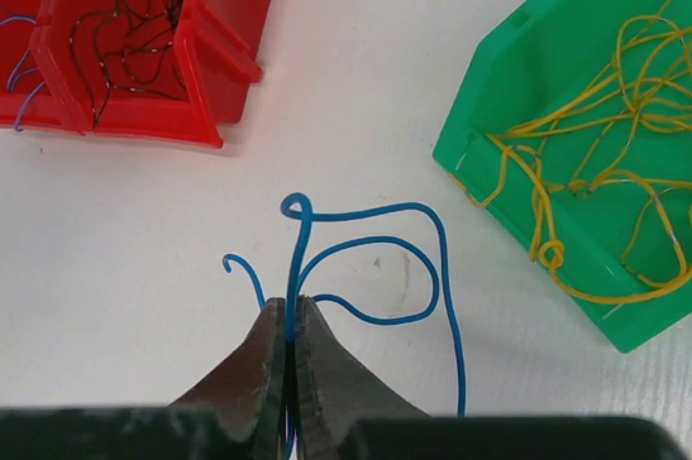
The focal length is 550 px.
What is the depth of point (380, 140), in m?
0.312
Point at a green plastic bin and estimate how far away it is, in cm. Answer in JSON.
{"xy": [547, 48], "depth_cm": 22.4}
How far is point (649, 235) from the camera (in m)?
0.239
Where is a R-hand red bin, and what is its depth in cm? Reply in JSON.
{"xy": [175, 108], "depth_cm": 33.1}
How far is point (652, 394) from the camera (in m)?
0.230
